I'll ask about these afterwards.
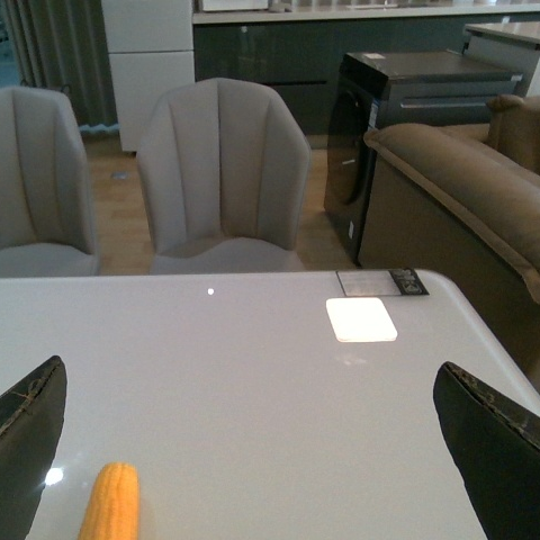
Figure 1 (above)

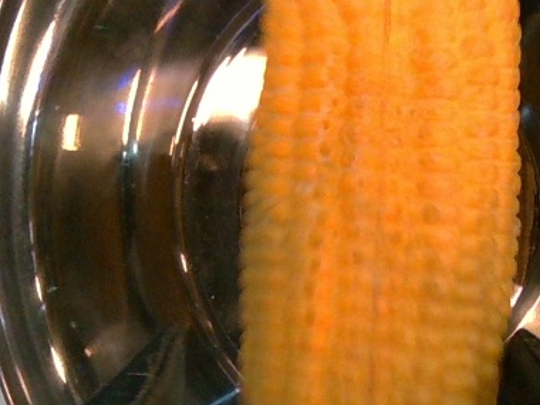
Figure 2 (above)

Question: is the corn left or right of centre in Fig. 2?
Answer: right

